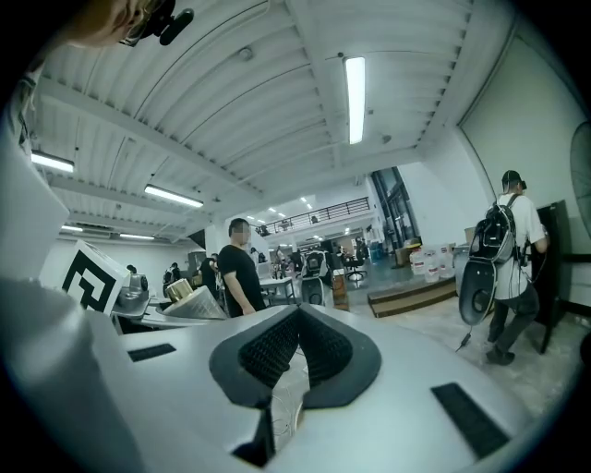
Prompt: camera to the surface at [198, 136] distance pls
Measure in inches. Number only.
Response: 53.7

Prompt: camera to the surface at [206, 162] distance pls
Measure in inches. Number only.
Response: 70.8

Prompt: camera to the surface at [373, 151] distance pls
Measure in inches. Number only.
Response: 91.9

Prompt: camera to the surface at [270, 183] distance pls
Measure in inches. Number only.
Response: 116.7

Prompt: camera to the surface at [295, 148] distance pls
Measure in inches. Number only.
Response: 81.5

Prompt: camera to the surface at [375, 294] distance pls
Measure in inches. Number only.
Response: 89.9

